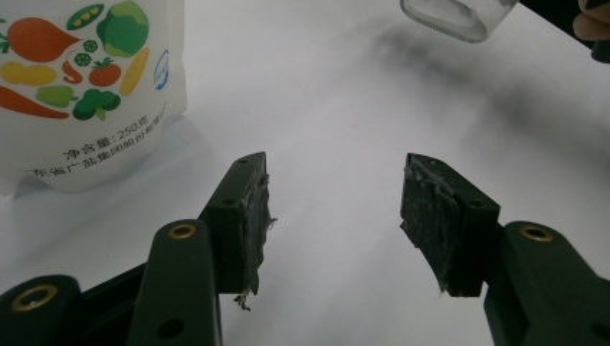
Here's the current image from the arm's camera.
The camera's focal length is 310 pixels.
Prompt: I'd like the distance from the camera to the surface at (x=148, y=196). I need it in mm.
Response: Approx. 153 mm.

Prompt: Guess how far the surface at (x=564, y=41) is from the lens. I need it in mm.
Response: Approx. 394 mm.

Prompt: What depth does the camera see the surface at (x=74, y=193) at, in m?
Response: Approx. 0.144 m.

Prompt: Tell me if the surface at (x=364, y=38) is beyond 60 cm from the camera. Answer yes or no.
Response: No.

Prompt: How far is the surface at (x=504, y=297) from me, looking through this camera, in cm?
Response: Approx. 6.8 cm.

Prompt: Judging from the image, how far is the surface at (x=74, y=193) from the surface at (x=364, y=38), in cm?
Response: Approx. 24.2 cm.

